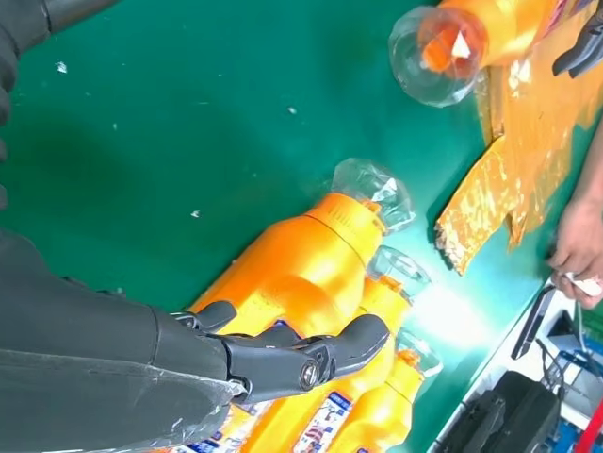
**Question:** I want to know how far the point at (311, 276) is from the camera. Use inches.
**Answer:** It's about 8.9 inches away.

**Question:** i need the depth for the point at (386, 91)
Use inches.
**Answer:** Roughly 12.1 inches from the viewpoint.

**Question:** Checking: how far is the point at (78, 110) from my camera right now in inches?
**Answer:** 7.0 inches or so.

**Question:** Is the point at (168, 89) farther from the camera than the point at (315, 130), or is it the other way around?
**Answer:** Looks like the point at (315, 130).

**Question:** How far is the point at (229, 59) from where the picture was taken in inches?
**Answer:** It's roughly 8.5 inches from the lens.

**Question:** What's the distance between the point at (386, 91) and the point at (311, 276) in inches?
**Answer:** The distance is about 6.4 inches.

